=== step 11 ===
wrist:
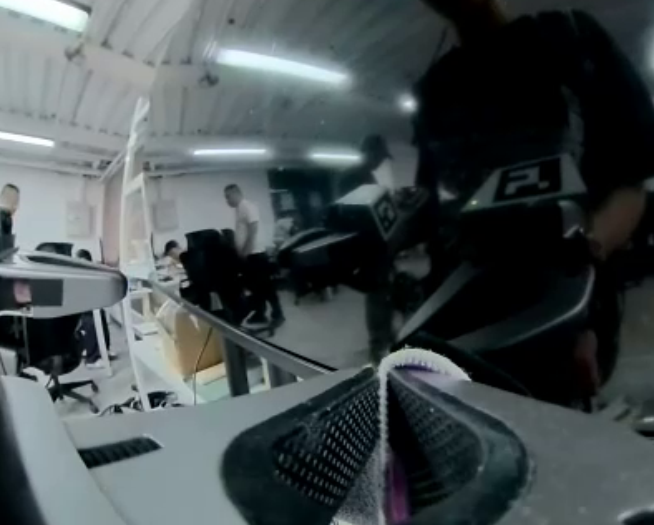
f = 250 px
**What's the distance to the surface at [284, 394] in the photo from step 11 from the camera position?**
Relative to the camera, the surface at [284, 394] in the photo from step 11 sits at a depth of 86 millimeters.

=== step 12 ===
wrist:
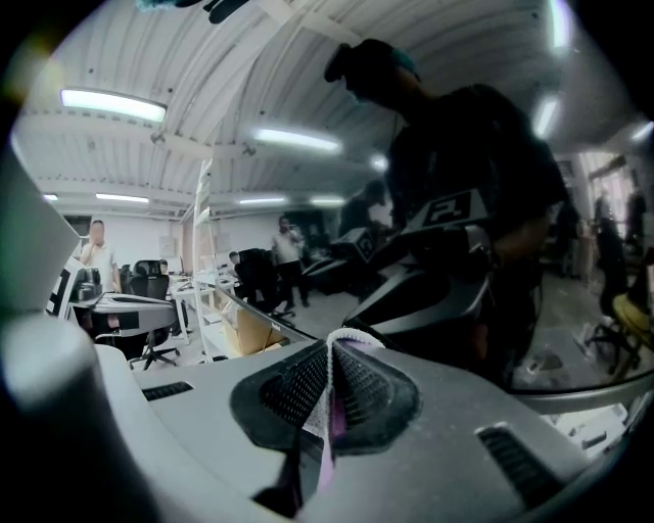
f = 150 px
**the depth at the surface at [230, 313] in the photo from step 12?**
The distance from the camera to the surface at [230, 313] in the photo from step 12 is 687 millimeters.

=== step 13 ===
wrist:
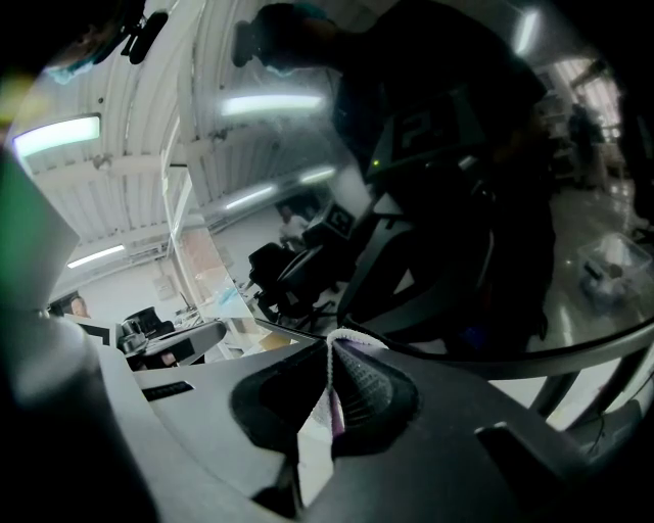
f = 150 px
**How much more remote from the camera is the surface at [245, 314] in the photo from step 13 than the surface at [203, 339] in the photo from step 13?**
Relative to the camera, the surface at [245, 314] in the photo from step 13 is deeper than the surface at [203, 339] in the photo from step 13 by 225 millimeters.

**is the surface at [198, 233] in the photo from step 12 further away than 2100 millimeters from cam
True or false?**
false

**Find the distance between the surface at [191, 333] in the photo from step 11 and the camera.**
The surface at [191, 333] in the photo from step 11 is at a depth of 990 millimeters.

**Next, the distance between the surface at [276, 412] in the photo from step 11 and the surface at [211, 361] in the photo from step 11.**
The surface at [211, 361] in the photo from step 11 lies at a distance from the surface at [276, 412] in the photo from step 11 of about 1127 millimeters.

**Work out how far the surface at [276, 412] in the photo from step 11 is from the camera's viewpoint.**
The picture puts the surface at [276, 412] in the photo from step 11 at a depth of 73 millimeters.

